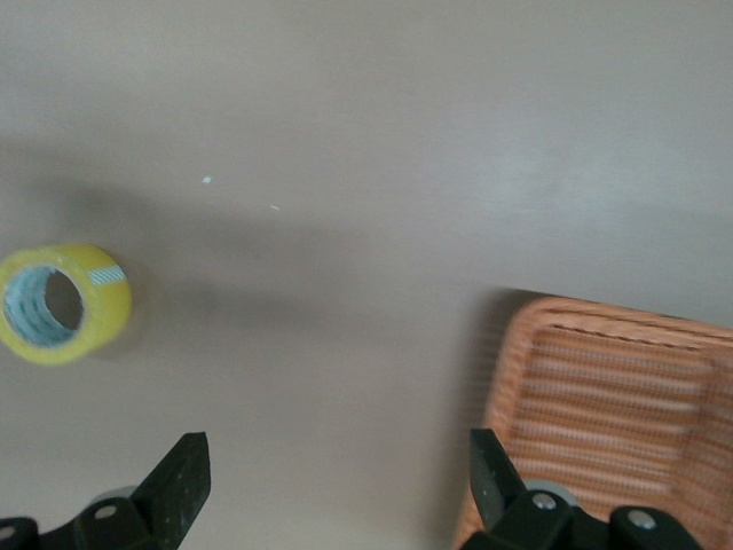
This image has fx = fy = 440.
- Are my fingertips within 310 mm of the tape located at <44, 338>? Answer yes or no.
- No.
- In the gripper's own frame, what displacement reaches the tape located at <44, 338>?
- 296 mm left; 28 mm down; 255 mm forward.
